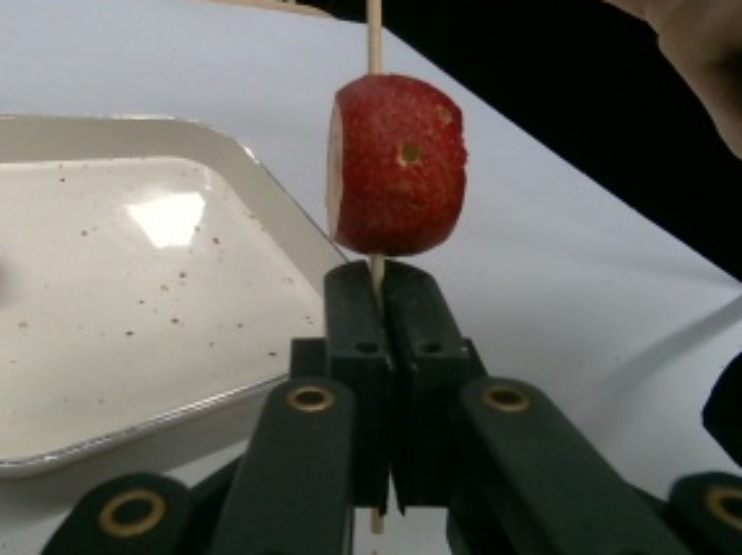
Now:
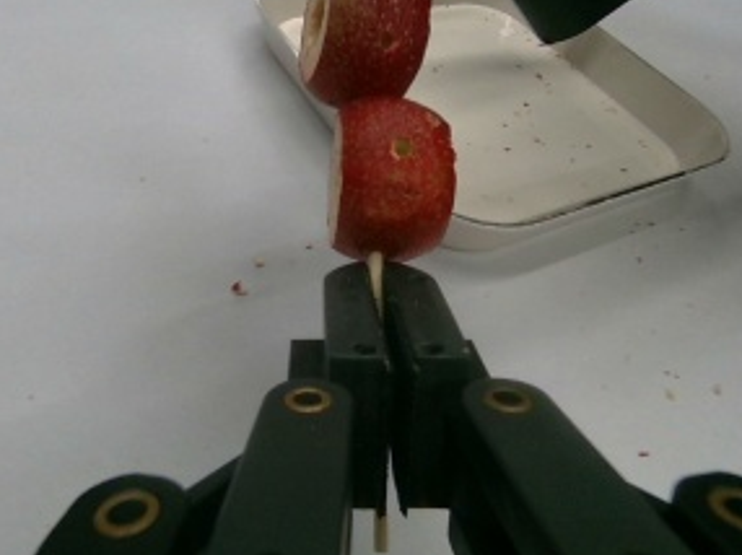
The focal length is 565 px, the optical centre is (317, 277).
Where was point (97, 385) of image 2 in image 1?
out of view
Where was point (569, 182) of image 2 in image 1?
[196, 372]
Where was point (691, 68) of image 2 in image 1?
hidden
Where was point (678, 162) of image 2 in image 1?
hidden
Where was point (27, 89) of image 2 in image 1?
out of view
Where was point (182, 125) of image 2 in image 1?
out of view
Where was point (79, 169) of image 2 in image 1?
out of view
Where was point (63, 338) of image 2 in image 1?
out of view
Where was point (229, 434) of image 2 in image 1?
out of view
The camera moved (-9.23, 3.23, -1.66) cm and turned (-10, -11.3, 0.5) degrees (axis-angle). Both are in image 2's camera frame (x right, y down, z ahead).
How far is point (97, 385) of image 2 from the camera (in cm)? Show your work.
In image 1: out of view, so can't triangulate
Depth by eye ≈ 12.6 cm
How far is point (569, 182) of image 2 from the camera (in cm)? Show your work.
In image 1: (196, 372)
Lens distortion: small
Without the rotation = (196, 372) rotated by (10, 11.3, -0.5) degrees = (311, 272)
Disparity in x = 311 - 569 = -258 px
Pixels from centre = 311 - 317 = -6 px
Depth = (focal length · move right - pixels from centre · move ahead) / disparity = (565 · (-9.23) - (-6) · (-1.66)) / (-258) = (-5214.95 - 9.96) / (-258) = -5224.91 / (-258) = 20.3 cm
